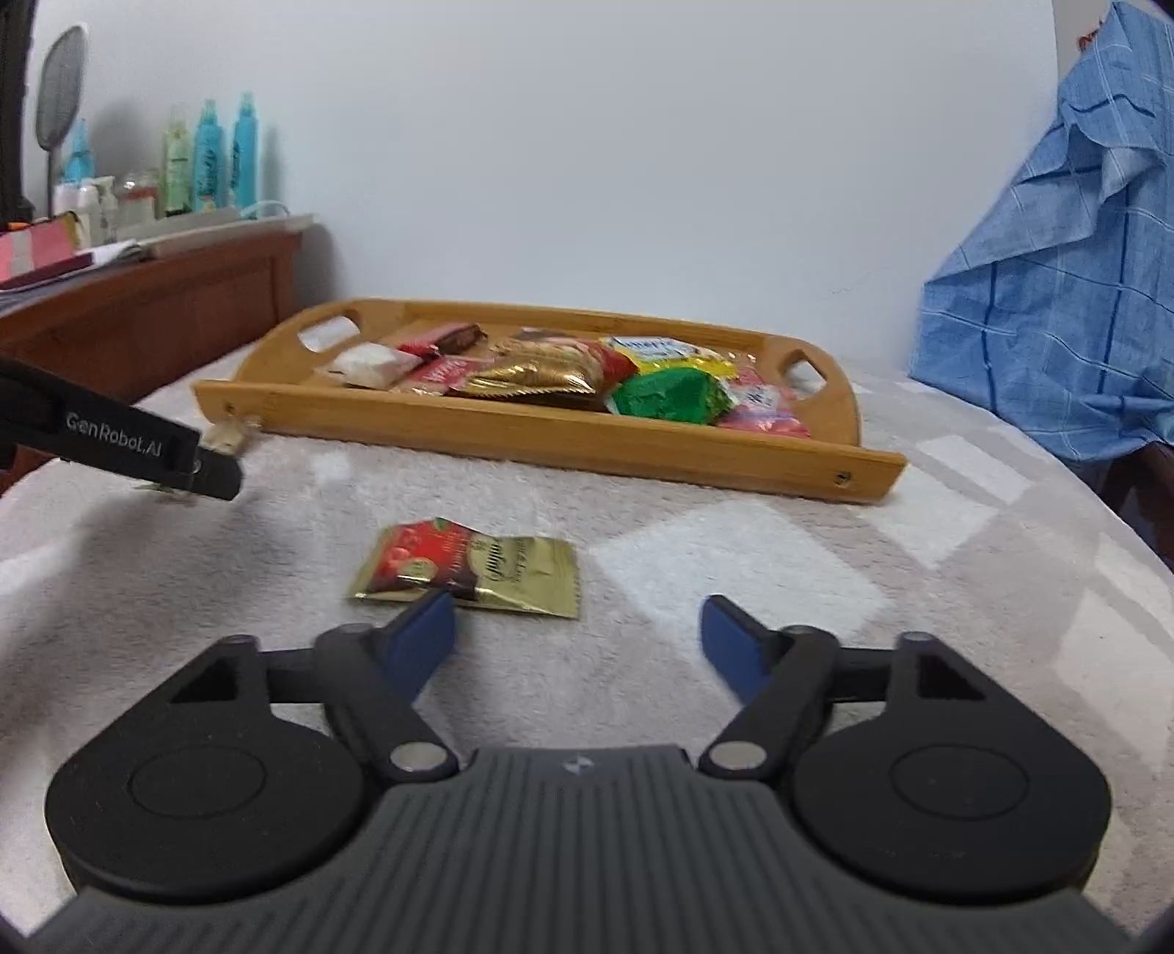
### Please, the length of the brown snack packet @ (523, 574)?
7.2 centimetres

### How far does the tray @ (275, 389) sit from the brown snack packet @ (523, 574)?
17.3 centimetres

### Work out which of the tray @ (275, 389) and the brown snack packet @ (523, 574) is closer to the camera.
The brown snack packet

